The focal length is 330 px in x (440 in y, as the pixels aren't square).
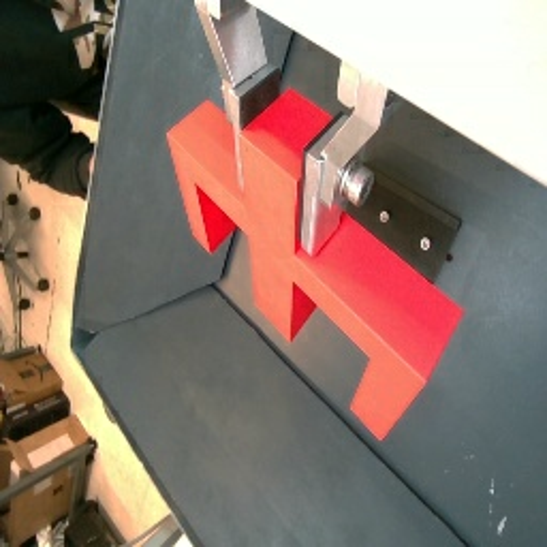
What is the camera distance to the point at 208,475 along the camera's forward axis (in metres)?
0.429

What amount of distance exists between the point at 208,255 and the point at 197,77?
7.45 inches

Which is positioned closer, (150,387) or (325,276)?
(325,276)

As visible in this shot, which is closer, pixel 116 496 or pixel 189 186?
pixel 189 186

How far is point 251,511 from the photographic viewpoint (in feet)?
1.333

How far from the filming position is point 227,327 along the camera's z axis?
513 mm

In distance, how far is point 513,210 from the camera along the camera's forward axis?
0.326 m

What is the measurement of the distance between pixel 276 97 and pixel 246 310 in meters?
0.398

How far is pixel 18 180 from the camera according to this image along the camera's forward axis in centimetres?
260.9

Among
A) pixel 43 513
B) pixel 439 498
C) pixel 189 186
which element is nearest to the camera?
pixel 189 186

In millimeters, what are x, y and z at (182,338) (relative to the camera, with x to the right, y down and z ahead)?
(-131, 76, 514)

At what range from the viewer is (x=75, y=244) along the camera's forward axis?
223.3cm

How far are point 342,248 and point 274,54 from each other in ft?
1.181

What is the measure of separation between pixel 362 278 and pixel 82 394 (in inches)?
106.57

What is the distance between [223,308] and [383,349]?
16.49 inches

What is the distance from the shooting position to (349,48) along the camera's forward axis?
7.8 cm

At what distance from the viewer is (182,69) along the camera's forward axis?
42.9cm

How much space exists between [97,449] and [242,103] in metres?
2.694

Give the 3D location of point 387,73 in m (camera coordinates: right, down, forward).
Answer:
(0.027, -0.033, 0.074)

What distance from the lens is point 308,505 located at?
0.402m

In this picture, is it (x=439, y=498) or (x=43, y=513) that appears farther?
(x=43, y=513)

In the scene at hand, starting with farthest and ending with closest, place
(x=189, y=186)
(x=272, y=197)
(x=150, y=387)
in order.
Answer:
1. (x=150, y=387)
2. (x=189, y=186)
3. (x=272, y=197)

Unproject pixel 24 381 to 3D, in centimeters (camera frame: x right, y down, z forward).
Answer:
(-177.9, 59.6, 241.8)
